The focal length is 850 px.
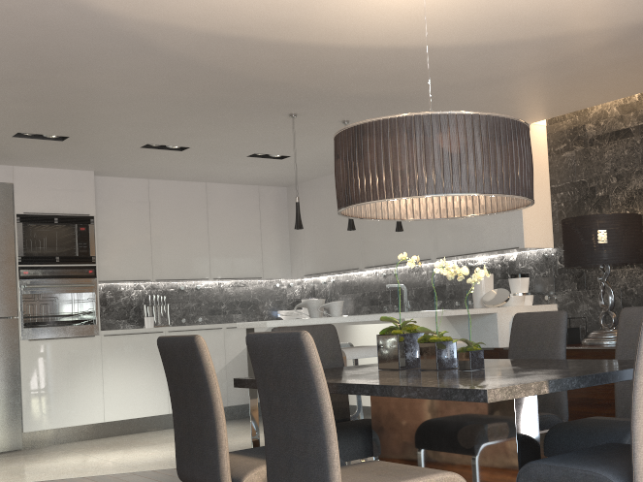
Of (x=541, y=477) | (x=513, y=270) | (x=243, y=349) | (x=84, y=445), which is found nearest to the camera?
(x=541, y=477)

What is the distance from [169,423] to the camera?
28.5 ft

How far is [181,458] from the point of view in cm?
327

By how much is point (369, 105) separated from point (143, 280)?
3.69m

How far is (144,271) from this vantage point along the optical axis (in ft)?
29.3

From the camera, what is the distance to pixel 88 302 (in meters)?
8.37

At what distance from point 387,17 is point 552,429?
2.23m

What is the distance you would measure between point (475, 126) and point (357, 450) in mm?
1565

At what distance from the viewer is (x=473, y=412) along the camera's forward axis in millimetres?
3149

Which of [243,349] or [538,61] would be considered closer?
[538,61]

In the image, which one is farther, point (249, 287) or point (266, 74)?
point (249, 287)

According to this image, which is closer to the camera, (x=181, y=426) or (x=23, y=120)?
(x=181, y=426)

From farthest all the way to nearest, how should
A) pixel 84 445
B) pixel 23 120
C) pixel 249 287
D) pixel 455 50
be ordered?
pixel 249 287 > pixel 84 445 > pixel 23 120 > pixel 455 50

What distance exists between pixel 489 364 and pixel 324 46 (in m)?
2.18

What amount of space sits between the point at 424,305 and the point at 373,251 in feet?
2.41

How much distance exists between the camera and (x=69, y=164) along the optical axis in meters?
8.16

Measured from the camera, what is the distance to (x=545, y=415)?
387cm

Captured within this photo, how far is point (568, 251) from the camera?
5999mm

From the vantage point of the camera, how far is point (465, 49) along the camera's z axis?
493 centimetres

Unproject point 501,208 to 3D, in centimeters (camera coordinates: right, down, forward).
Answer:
(76, -14, 357)

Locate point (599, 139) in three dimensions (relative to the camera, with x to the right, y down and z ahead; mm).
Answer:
(2181, -812, 6515)

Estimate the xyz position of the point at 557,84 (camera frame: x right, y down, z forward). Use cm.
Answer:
(160, -108, 571)

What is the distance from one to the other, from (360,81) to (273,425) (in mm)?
3336
